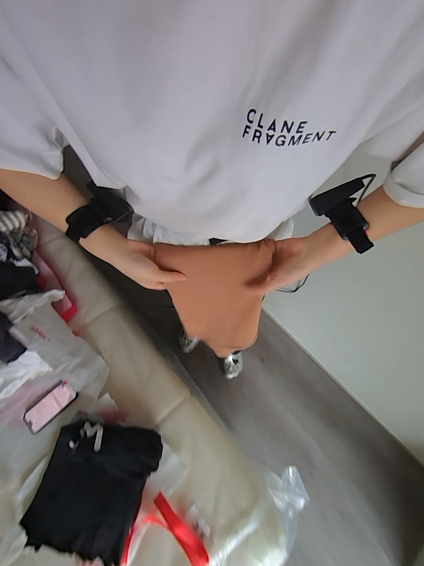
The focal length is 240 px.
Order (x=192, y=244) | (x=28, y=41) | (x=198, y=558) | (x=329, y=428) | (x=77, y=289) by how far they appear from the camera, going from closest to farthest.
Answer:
(x=28, y=41) → (x=192, y=244) → (x=198, y=558) → (x=77, y=289) → (x=329, y=428)

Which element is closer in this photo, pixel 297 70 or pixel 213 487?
pixel 297 70

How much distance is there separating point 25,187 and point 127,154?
0.20m

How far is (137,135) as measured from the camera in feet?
0.68

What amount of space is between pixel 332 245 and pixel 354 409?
1.11 metres

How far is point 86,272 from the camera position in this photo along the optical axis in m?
0.97

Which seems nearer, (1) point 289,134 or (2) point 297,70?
(2) point 297,70

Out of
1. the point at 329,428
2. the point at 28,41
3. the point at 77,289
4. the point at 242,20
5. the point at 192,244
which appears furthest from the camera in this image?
the point at 329,428

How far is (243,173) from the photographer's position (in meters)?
0.22

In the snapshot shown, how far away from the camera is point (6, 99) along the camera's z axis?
24.0 centimetres

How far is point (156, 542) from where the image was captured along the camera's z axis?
585 mm

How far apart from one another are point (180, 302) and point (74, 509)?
0.60 meters

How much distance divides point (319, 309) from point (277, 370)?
37.3 centimetres

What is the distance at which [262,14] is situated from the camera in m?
0.14

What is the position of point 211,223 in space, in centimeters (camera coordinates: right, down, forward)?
(0.0, -8.3, 33.7)

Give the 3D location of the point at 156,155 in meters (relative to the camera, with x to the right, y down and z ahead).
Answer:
(-0.052, -0.120, 0.228)

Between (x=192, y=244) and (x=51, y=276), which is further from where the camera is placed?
(x=51, y=276)

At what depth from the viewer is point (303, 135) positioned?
183 mm

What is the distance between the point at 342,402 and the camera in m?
1.12

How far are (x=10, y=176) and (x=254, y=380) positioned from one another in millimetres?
1168

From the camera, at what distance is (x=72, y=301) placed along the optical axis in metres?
0.87

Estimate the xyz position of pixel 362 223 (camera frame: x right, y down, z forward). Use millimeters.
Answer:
(204, -80, 321)

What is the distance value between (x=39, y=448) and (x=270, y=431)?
2.883ft
